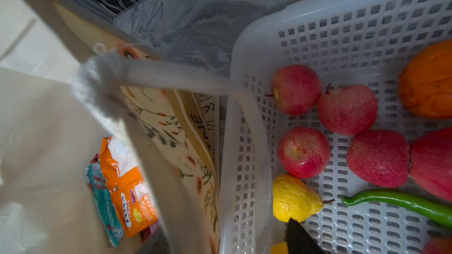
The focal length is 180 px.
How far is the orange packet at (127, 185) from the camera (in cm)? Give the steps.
Real size: about 12.1 cm
Opposite edges: (110, 137), (143, 229)
Size in the image = sqrt((143 - 110)^2 + (229 - 137)^2) = 98 px
Distance = focal length * real size / size in the image = 180 * 12.1 / 98 = 22.2 cm
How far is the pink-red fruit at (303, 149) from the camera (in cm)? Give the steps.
Real size: about 5.6 cm
Opposite edges: (303, 127), (303, 177)
Size in the image = 177 - 127 = 50 px
Distance = focal length * real size / size in the image = 180 * 5.6 / 50 = 20.2 cm
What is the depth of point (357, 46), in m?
0.195
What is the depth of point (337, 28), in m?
0.182
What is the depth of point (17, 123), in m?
0.179
